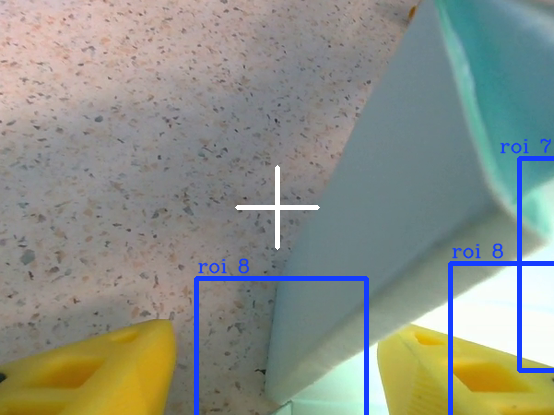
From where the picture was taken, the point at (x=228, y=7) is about 8.1 in away.
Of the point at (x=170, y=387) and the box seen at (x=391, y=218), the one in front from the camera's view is the box seen at (x=391, y=218).
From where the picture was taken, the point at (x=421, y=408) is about 2.7 in away.
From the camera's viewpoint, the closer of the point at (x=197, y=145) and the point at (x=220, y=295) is the point at (x=220, y=295).
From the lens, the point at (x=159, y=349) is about 3.2 in away.
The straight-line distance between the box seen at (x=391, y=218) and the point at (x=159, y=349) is 2.4 in.
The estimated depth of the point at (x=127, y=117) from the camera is 6.0 in.
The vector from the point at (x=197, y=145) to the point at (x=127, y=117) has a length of 1.3 in.
